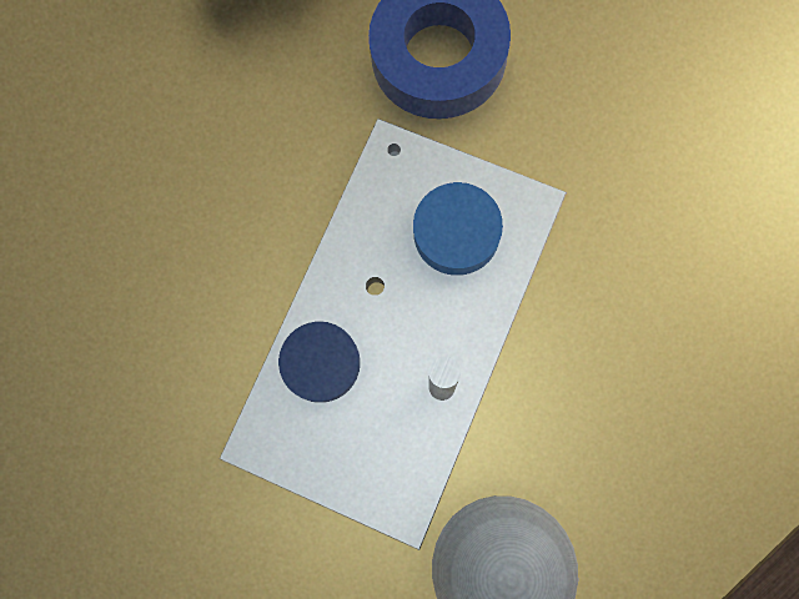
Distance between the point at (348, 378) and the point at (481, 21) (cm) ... 17.0 centimeters
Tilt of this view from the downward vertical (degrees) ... 12 degrees
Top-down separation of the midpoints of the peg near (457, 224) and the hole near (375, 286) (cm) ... 4.2 centimeters
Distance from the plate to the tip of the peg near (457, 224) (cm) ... 1.3 centimeters
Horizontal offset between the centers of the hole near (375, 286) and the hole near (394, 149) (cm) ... 6.3 centimeters
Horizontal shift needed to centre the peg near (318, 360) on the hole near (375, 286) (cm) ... 4.0 centimeters
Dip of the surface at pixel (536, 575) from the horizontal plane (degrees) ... 20 degrees
